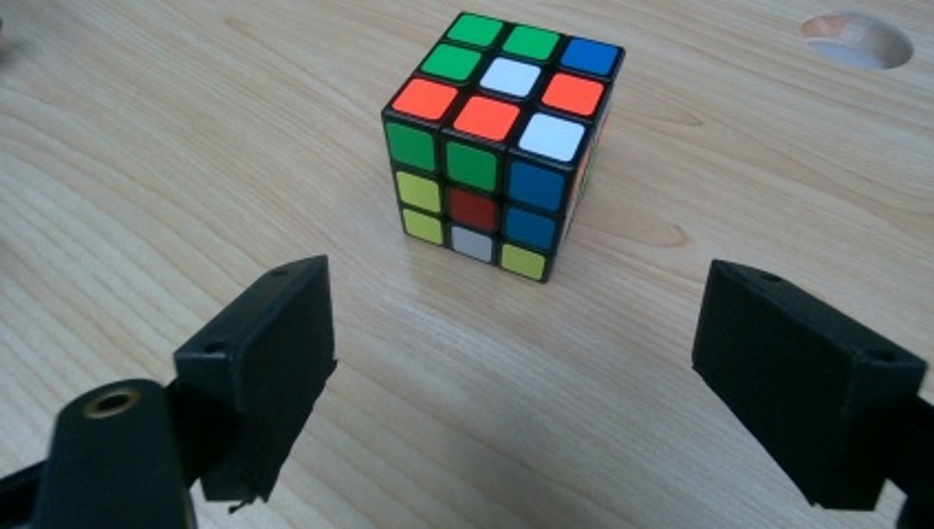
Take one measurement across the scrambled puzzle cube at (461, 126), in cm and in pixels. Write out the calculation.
Real span ≈ 5.6 cm
Edges: (387, 103), (587, 167)
Apparent span = √((587 - 387)² + (167 - 103)²) = 210 px
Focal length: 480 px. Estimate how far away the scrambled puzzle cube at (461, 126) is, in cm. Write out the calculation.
Distance = focal length × real span / apparent span = 480 × 5.6 / 210 = 12.8 cm
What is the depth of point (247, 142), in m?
0.205
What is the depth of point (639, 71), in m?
0.227
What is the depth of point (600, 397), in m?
0.143
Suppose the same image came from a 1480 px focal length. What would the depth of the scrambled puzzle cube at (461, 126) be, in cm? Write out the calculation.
Distance = focal length × real span / apparent span = 1480 × 5.6 / 210 = 39.5 cm
